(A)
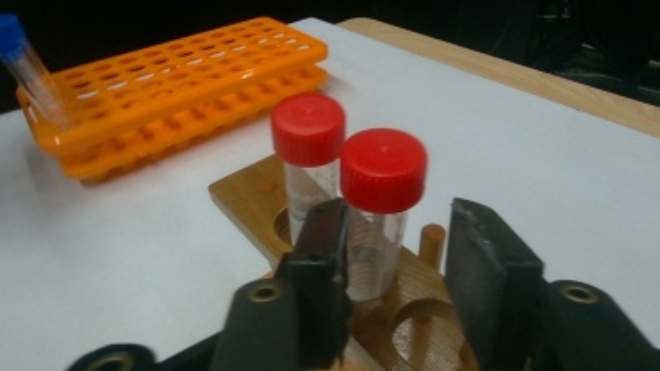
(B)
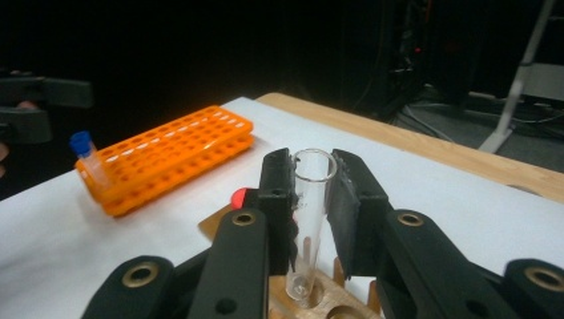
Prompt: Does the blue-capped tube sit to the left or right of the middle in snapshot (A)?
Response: left

